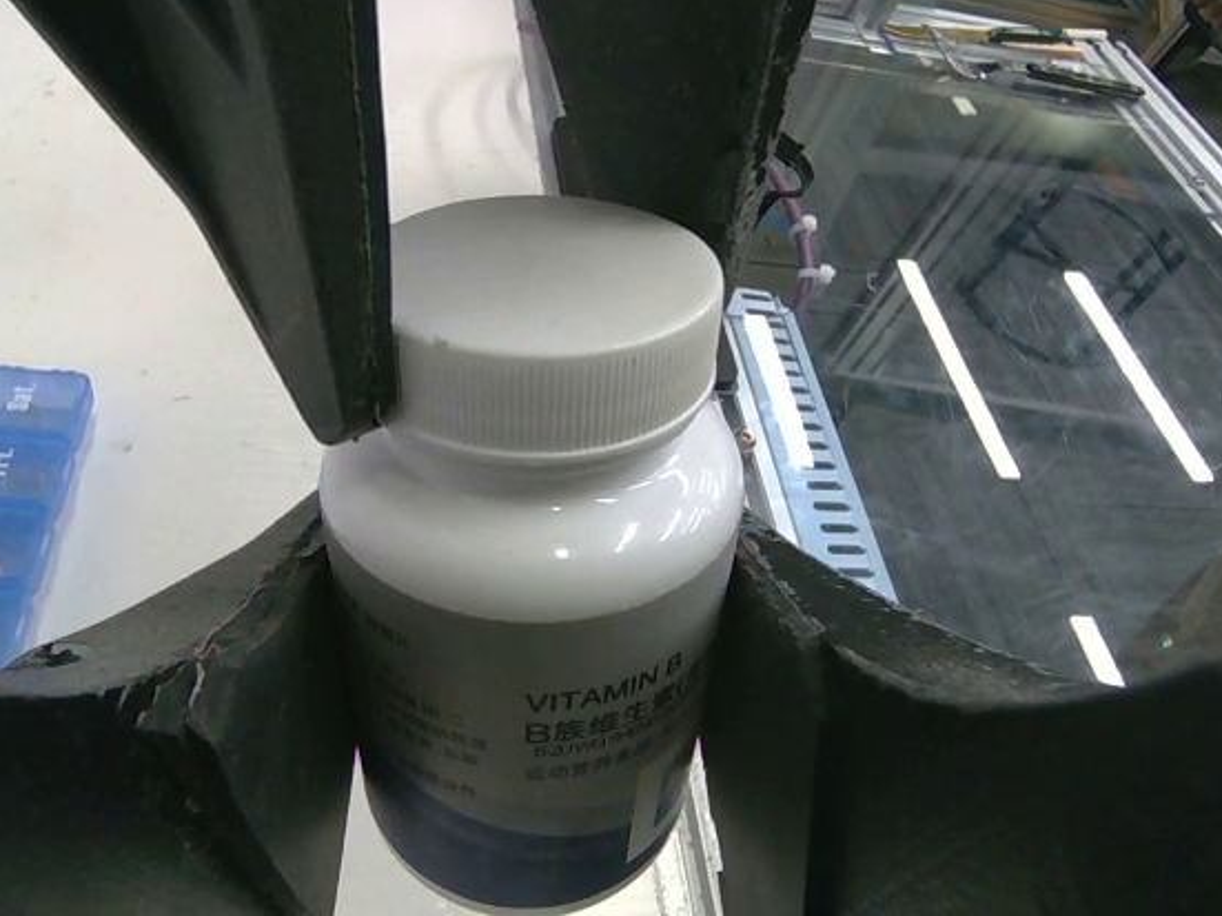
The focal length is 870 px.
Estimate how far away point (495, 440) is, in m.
0.080
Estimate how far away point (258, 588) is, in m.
0.094
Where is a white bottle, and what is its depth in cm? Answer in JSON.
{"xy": [533, 528], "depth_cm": 8.5}
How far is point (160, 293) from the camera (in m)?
0.380
